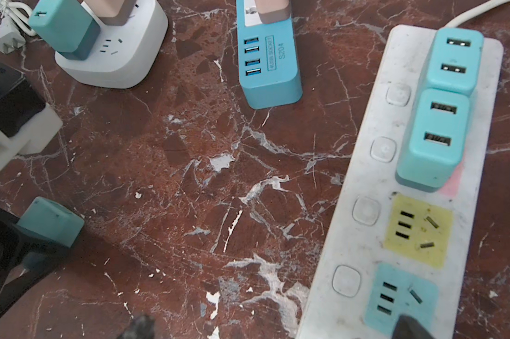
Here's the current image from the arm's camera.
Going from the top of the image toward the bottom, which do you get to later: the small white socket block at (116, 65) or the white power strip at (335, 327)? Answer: the white power strip
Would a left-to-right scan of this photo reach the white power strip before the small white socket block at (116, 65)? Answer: no
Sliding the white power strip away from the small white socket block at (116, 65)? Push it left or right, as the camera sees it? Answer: right
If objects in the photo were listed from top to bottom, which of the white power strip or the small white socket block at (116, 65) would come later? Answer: the white power strip
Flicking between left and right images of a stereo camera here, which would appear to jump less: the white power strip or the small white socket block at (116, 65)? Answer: the small white socket block
